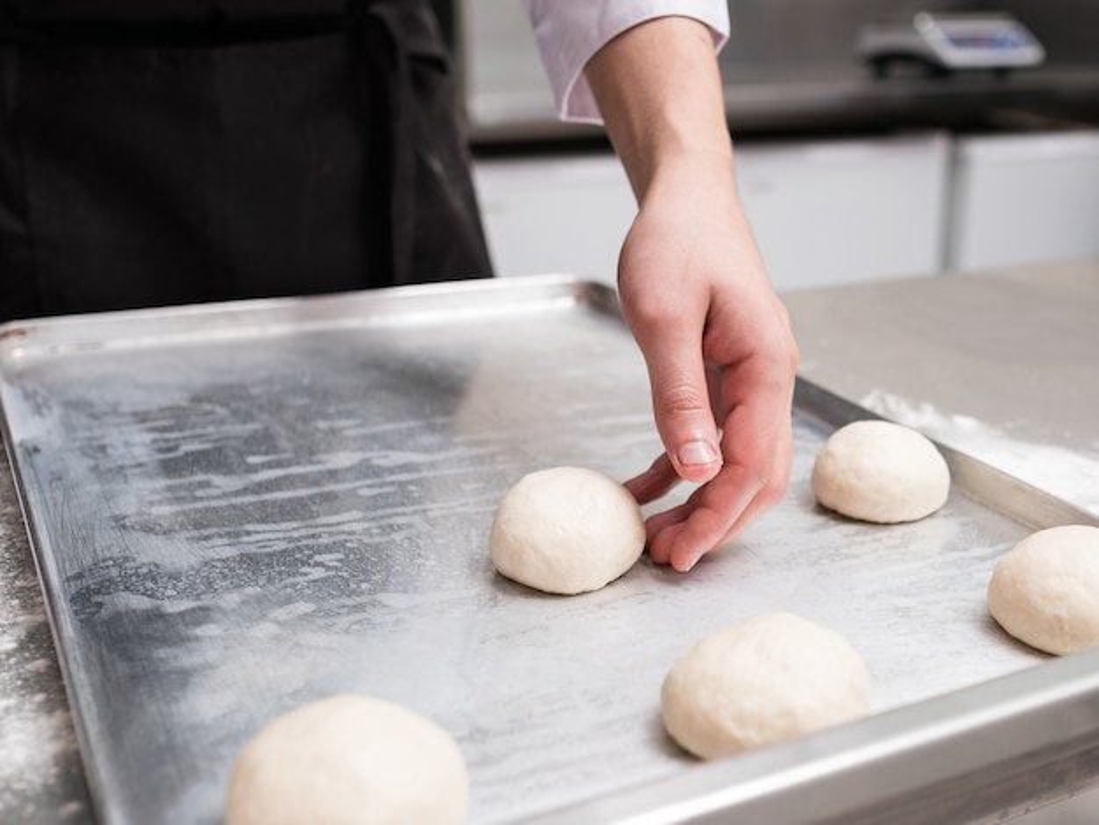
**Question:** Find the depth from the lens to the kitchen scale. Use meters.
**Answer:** About 2.097 m

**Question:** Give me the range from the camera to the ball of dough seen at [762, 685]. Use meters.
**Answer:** About 0.704 m

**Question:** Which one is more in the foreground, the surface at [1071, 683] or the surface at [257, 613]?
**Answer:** The surface at [1071, 683]

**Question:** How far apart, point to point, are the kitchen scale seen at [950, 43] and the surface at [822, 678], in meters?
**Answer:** About 1.536 m

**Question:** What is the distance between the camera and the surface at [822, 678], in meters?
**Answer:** About 0.703 m

